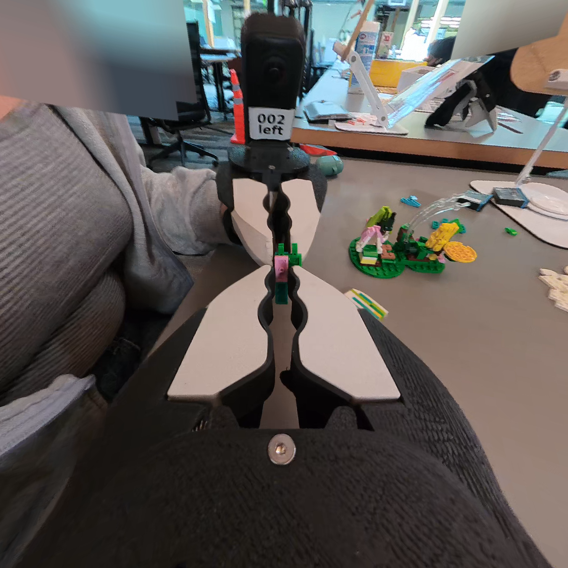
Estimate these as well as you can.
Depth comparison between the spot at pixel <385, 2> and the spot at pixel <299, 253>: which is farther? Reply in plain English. Comparing how far the spot at pixel <385, 2> and the spot at pixel <299, 253> are from the camera, the farther is the spot at pixel <385, 2>.
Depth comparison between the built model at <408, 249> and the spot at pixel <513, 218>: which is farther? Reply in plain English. Comparing how far the built model at <408, 249> and the spot at pixel <513, 218> are from the camera, the farther is the spot at pixel <513, 218>.
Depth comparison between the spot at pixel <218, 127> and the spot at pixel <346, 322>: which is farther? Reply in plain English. Comparing how far the spot at pixel <218, 127> and the spot at pixel <346, 322> are from the camera, the farther is the spot at pixel <218, 127>.
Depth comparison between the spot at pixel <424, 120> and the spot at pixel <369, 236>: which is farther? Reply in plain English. Comparing how far the spot at pixel <424, 120> and the spot at pixel <369, 236> are from the camera, the farther is the spot at pixel <424, 120>.
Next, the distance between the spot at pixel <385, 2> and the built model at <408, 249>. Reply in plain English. The segment joining the spot at pixel <385, 2> and the built model at <408, 249> has a length of 701.2 centimetres.
